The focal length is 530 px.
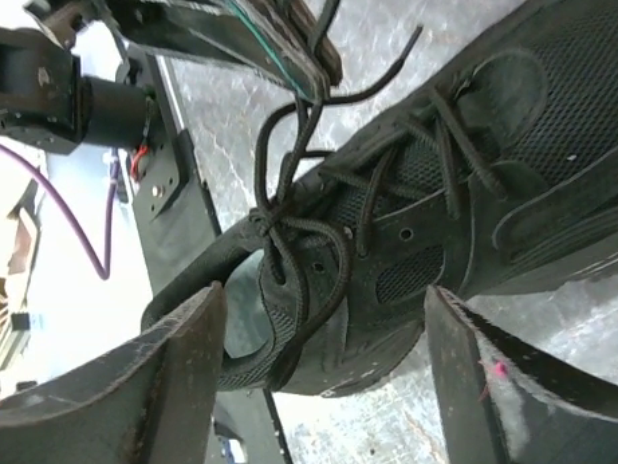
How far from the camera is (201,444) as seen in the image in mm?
117

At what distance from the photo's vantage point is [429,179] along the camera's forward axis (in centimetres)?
17.1

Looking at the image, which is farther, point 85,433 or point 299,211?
point 299,211

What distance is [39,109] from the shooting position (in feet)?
1.370

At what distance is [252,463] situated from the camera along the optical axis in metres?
0.369

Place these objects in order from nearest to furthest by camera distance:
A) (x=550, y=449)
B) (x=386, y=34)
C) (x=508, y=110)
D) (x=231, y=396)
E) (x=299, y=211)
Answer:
(x=550, y=449)
(x=508, y=110)
(x=299, y=211)
(x=386, y=34)
(x=231, y=396)

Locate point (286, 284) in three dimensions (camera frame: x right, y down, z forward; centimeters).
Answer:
(-0.8, 1.9, 18.5)

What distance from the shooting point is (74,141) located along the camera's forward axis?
45.3cm

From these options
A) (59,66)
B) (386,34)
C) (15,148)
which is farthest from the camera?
(15,148)

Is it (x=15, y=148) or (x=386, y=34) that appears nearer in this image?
(x=386, y=34)

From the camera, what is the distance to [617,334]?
196mm

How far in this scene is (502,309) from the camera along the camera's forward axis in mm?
234

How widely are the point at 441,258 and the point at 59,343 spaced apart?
2.182ft

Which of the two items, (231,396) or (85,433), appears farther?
(231,396)

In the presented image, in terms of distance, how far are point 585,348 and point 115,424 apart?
0.631 ft

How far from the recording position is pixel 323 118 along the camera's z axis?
1.082 feet

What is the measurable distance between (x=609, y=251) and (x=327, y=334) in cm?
10.1

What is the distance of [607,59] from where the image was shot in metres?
0.143

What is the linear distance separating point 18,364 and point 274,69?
84.0 centimetres

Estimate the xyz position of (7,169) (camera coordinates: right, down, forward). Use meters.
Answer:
(-0.448, -0.093, 0.794)

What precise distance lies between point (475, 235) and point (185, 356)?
10.0 cm

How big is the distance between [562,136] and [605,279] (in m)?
0.083

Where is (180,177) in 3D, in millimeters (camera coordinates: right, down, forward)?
(-110, -47, 453)
